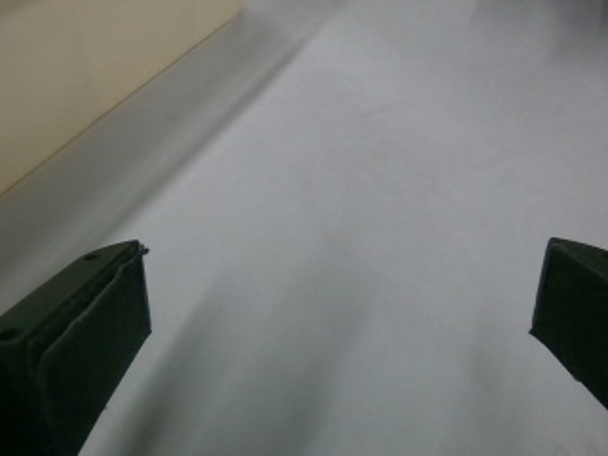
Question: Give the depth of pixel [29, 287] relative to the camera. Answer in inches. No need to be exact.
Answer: 5 inches

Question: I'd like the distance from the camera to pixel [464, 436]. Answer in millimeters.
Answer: 130 millimeters

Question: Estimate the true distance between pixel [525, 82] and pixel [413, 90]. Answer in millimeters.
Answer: 75 millimeters

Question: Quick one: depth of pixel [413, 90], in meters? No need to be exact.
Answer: 0.21 meters

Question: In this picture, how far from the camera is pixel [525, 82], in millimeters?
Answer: 231 millimeters

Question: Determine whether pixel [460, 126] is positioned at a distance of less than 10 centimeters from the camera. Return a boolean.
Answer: False

